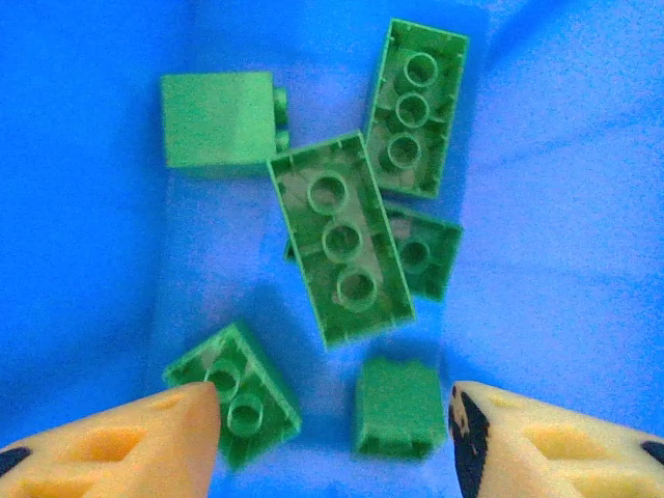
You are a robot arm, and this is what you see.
(1) The spot at pixel (59, 197) — depth?
A. 0.17 metres
B. 0.10 metres
Solution: B
(2) Can you tell if the spot at pixel (361, 228) is more than 0.06 metres away from the camera?
A. No
B. Yes
Solution: B
(3) Give me the range from the camera to the green legos seen at (340, 240).
A. 0.21 metres
B. 0.06 metres
C. 0.09 metres
D. 0.14 metres
Solution: D
